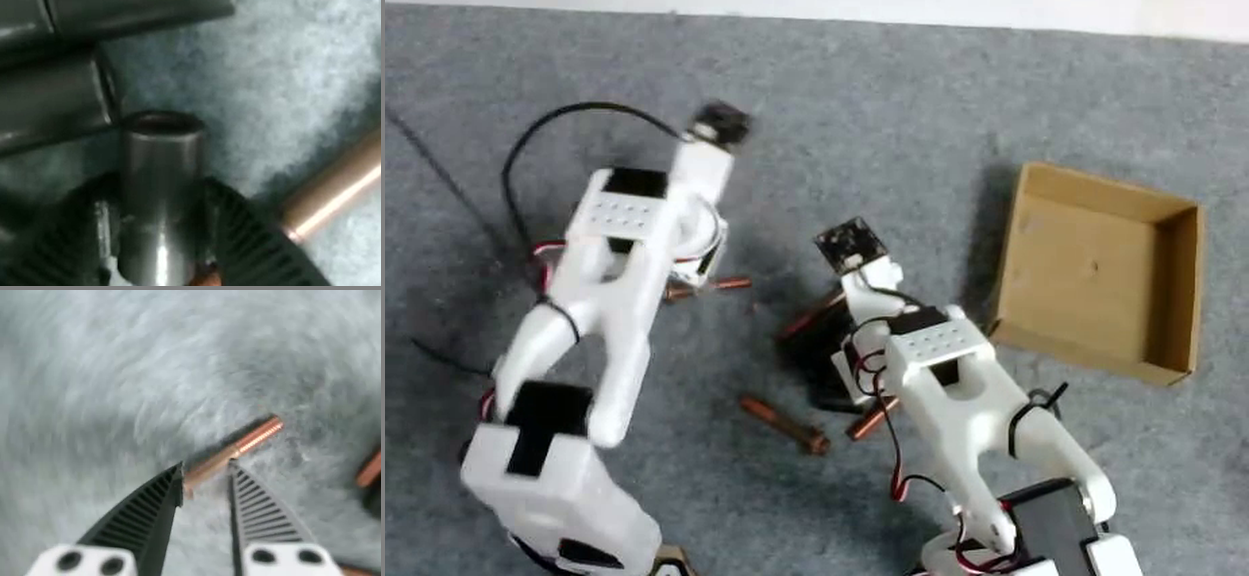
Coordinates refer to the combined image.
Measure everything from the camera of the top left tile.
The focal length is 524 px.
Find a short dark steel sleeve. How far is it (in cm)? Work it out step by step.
Pixel: (159, 152)
Endpoints: (122, 201), (203, 201)
Apparent span = 203 - 122 = 81 px
True span ≈ 1.6 cm
Depth = focal length · true span / apparent span = 524 · 1.6 / 81 = 10.4 cm
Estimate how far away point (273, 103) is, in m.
0.11
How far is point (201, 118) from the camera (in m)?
0.11
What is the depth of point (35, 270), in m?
0.09
